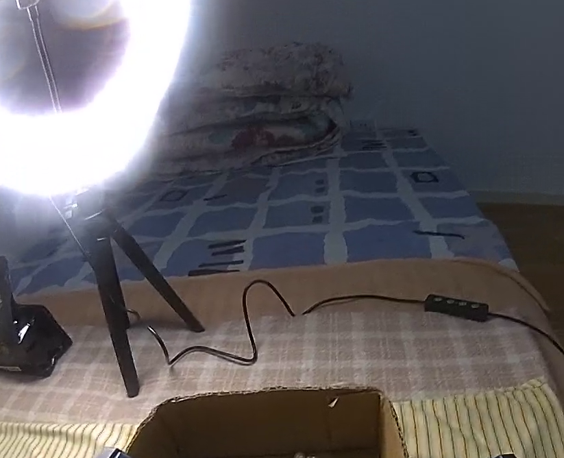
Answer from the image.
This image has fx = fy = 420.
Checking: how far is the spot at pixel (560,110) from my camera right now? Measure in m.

1.380 m

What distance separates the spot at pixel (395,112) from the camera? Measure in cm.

151.0 cm

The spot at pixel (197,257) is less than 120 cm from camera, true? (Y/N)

Y

